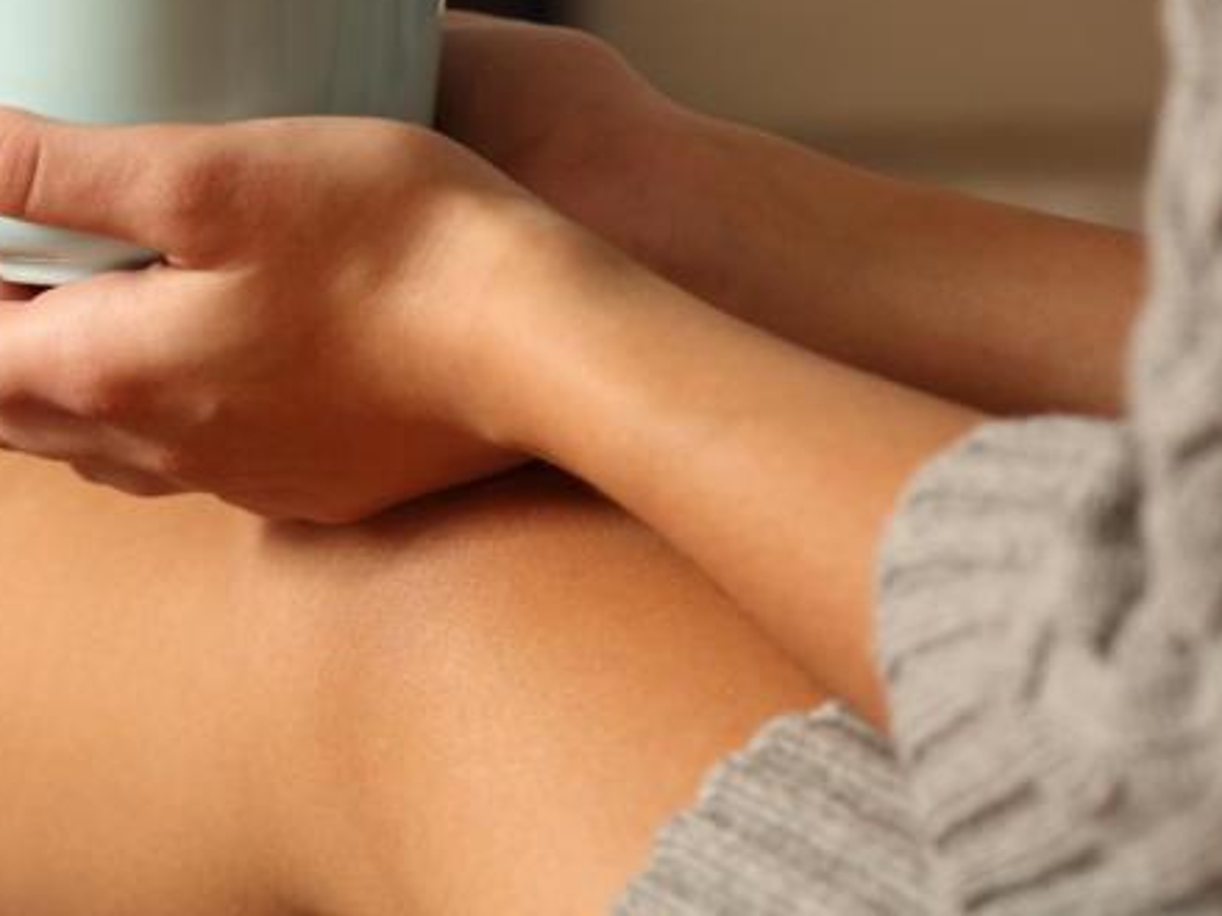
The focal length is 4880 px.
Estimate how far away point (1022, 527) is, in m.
0.757
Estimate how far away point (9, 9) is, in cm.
86.3
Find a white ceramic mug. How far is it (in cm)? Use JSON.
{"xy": [160, 6], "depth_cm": 85.2}
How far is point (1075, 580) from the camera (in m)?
0.745
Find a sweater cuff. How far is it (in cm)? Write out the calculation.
Position in the image: (1006, 636)
Edge pixels: (984, 897), (1022, 424)
Size in pixels = √((1022 - 984)² + (897 - 424)²) = 475 px
Actual size ≈ 7.5 cm
Depth = focal length · actual size / size in pixels = 4880 · 7.5 / 475 = 77.1 cm
